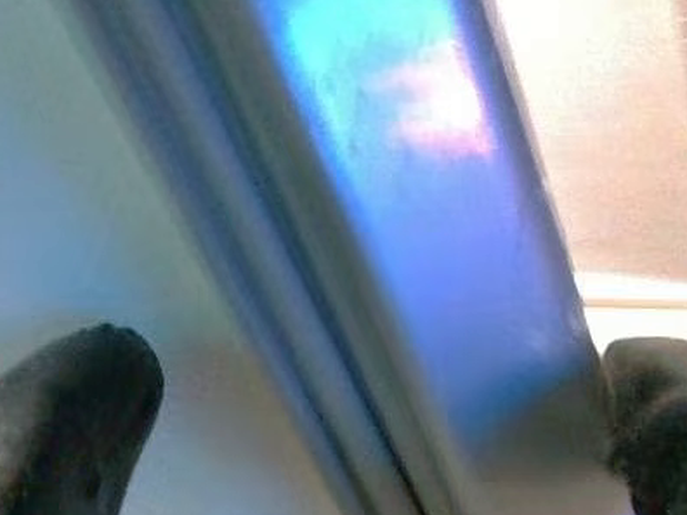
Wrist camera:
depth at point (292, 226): 8.3 centimetres
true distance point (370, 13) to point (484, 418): 5.2 centimetres
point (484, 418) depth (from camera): 9.0 centimetres
